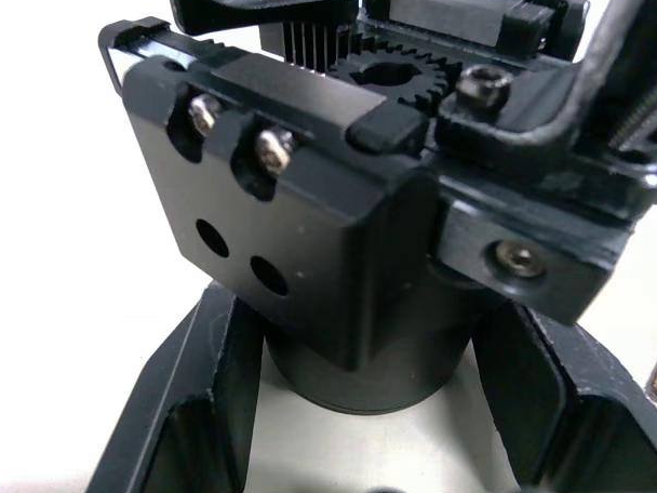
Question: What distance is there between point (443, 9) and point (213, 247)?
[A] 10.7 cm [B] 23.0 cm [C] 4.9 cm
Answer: [C]

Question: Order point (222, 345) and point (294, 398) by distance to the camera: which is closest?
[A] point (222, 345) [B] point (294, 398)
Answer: [A]

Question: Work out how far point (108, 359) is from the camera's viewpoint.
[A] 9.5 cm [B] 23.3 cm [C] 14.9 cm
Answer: [A]

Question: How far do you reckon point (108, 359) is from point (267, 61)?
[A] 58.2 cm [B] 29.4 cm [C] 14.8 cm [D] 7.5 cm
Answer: [D]

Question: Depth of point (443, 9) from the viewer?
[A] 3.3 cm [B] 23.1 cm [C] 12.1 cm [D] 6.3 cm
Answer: [D]

